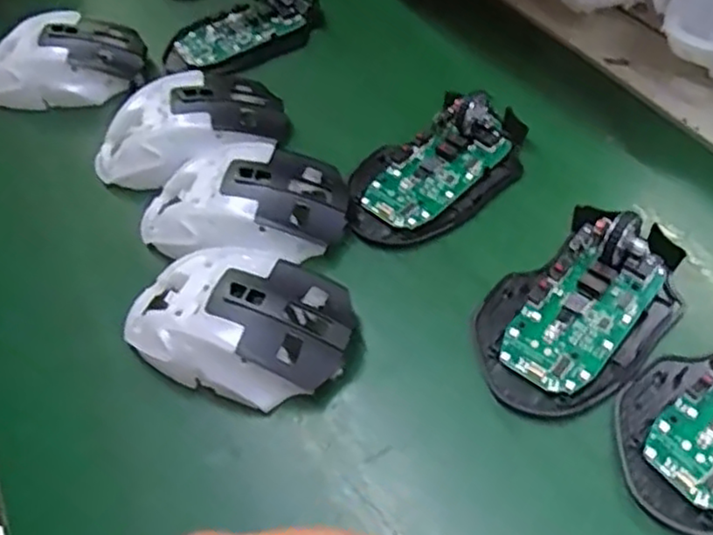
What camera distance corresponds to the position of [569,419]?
283 millimetres

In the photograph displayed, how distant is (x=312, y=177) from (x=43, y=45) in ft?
0.74

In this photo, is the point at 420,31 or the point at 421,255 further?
the point at 420,31

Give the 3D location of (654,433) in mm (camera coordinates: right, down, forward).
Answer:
(120, 67, 267)

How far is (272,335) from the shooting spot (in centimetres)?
30.5

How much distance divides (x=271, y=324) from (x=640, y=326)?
167mm

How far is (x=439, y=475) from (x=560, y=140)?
20.6 cm

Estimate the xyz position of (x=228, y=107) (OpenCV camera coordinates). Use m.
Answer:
(-0.073, -0.092, 0.401)

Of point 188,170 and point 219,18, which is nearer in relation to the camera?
point 188,170

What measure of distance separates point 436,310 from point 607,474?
0.346 feet

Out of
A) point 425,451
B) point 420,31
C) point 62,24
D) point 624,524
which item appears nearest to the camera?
point 624,524

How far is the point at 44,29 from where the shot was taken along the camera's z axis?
1.515 feet

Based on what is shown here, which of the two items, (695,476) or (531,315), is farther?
(531,315)

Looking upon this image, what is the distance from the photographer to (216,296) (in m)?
0.31

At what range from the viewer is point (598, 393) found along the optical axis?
0.28 meters

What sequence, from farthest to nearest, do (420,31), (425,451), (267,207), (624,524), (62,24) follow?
(420,31) > (62,24) > (267,207) > (425,451) > (624,524)

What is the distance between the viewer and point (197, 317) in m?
0.31

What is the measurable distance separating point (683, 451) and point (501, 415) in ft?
0.24

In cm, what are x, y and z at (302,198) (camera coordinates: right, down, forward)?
(-2.7, -3.6, 35.6)

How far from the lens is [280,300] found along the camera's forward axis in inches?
12.26

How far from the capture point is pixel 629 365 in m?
0.29

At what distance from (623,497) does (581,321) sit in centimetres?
7.9

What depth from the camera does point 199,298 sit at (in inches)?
12.61
